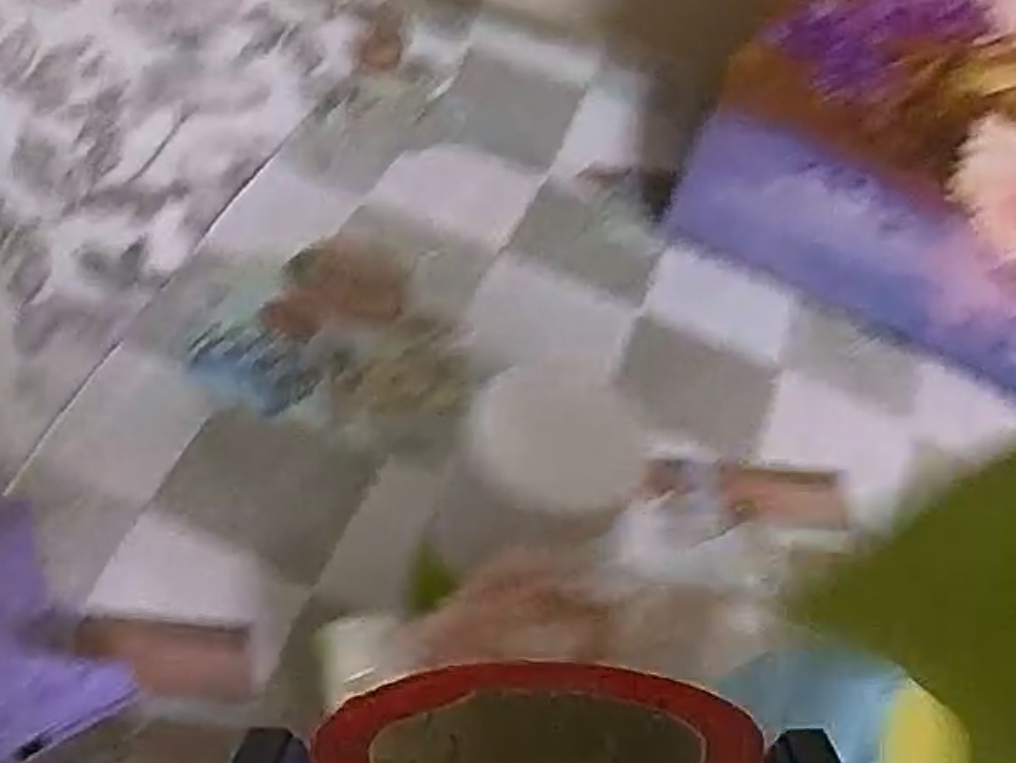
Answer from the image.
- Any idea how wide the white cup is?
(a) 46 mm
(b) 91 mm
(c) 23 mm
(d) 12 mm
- (a)
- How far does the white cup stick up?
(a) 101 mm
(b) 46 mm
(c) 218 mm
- (a)
